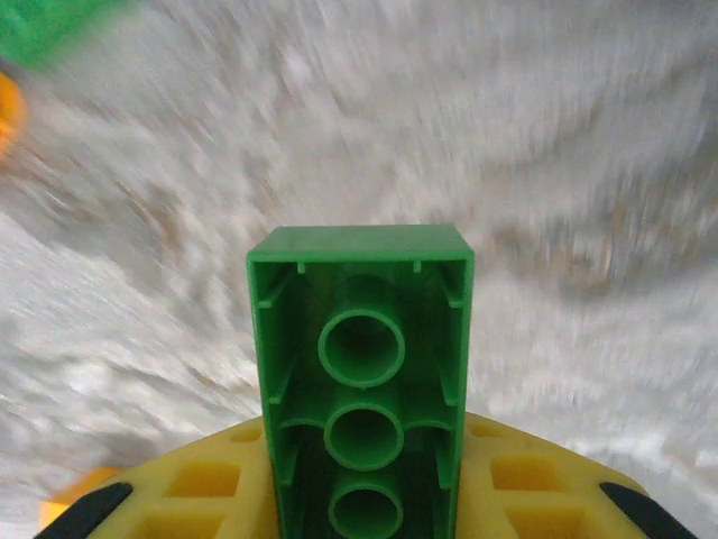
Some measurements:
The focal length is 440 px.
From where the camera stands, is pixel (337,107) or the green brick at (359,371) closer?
The green brick at (359,371) is closer.
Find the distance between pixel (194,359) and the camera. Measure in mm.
Its depth is about 205 mm.
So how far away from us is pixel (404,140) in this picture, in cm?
I'd estimate 18.5 cm.
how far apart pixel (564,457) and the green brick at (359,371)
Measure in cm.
Looks like 3.6 cm.
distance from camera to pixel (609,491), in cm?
About 6.0 cm from the camera.
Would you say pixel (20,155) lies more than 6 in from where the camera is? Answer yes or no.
Yes
